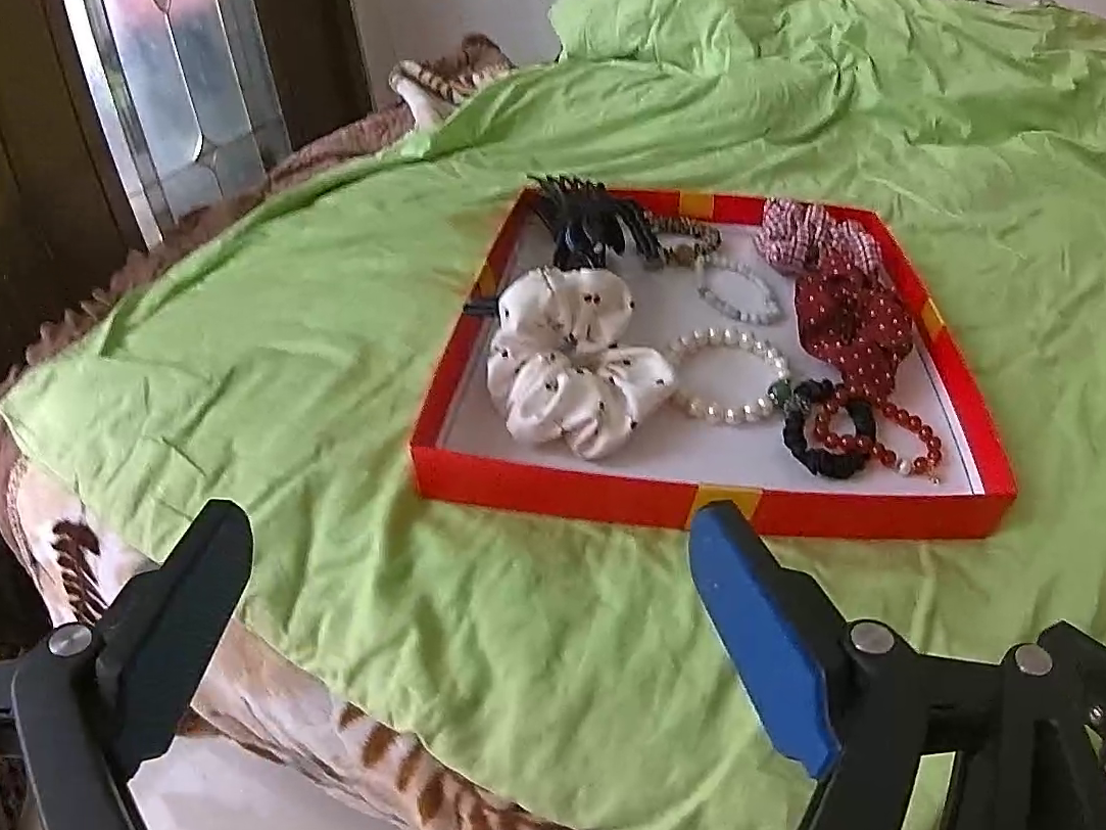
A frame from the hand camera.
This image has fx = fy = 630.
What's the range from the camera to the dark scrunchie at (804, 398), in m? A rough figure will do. 0.26 m
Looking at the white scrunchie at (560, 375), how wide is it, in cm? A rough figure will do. 7 cm
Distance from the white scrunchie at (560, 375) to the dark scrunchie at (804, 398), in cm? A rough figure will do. 12 cm
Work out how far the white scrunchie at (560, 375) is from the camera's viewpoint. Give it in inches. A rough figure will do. 11 in
